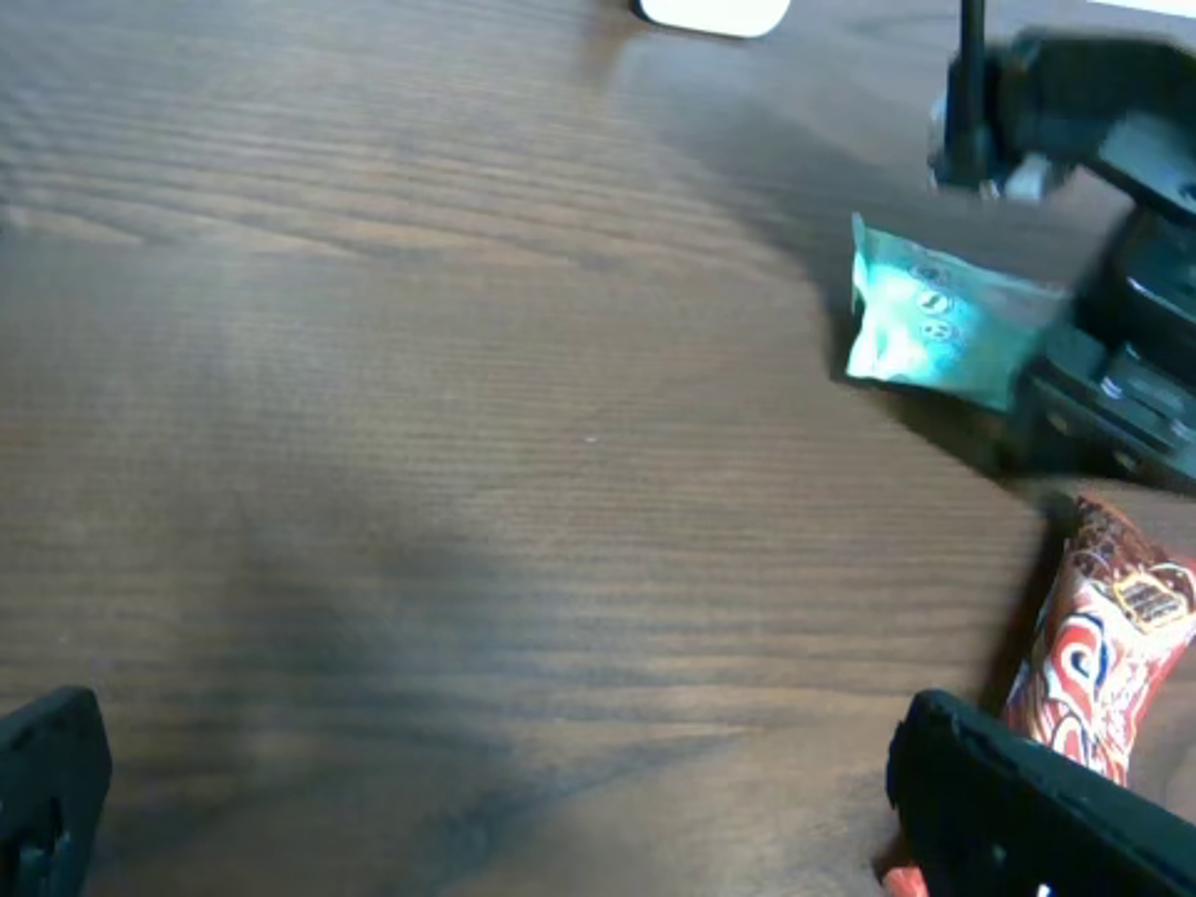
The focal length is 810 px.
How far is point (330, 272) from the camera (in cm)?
29.0
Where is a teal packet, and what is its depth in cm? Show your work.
Position in the image: (955, 320)
Edges: (914, 385), (959, 261)
Size in pixels = √((959 - 914)² + (385 - 261)²) = 132 px
True size ≈ 4.8 cm
Distance = focal length · true size / size in pixels = 810 · 4.8 / 132 = 29.5 cm
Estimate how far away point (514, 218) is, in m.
0.328
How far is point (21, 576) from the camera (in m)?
0.205
